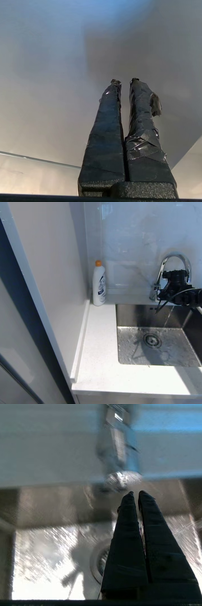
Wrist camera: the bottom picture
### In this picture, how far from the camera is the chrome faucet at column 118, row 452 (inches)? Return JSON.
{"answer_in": 8.4}

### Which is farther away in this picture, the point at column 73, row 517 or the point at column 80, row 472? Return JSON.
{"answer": "point at column 73, row 517"}

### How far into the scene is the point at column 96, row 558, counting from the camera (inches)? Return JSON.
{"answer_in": 16.7}

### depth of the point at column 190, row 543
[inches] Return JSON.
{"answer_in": 17.1}

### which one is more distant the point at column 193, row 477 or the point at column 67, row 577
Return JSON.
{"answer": "point at column 67, row 577"}

